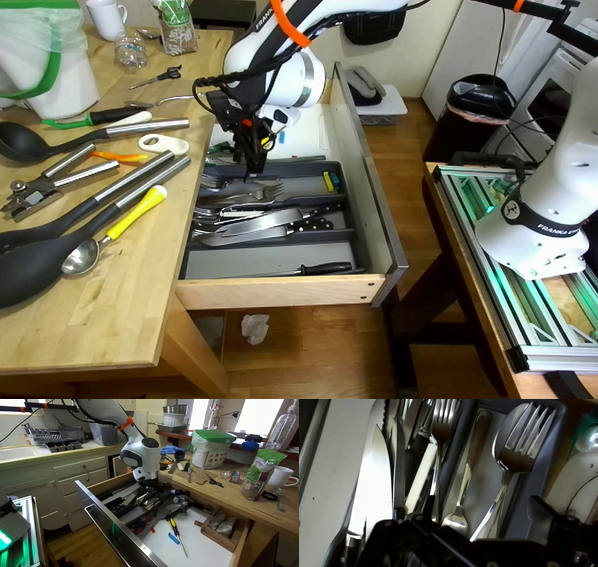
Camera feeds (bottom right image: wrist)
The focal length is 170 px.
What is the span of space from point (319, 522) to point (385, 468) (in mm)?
139

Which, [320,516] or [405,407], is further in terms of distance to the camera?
[320,516]

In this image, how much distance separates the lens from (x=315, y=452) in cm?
25.4

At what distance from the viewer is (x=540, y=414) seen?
0.662 ft

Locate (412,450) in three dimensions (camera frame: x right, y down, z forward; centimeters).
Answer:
(-4.9, -4.3, 22.6)

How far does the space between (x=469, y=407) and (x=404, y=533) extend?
0.19 metres

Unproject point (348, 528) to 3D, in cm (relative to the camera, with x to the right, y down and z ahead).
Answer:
(-13.9, 6.2, 23.6)

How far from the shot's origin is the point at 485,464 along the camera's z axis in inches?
9.25

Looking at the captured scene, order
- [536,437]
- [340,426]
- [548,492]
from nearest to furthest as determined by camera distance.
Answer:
[536,437] < [548,492] < [340,426]

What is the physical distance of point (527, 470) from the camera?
21.5 cm

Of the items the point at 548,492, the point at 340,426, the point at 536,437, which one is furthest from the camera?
the point at 340,426

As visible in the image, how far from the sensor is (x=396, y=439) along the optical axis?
0.21 metres

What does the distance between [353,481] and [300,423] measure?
0.343ft

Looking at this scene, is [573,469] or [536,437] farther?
[573,469]

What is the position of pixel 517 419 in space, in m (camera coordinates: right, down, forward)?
(0.082, -0.078, 0.208)

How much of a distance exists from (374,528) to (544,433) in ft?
0.68

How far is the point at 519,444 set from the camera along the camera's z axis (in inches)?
8.43

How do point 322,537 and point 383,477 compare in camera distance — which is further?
point 322,537

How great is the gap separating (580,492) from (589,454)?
0.05 meters

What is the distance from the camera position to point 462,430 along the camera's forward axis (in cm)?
23.0

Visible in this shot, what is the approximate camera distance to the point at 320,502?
0.25 m

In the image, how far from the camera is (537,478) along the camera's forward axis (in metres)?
0.20

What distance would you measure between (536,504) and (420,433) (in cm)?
16.1
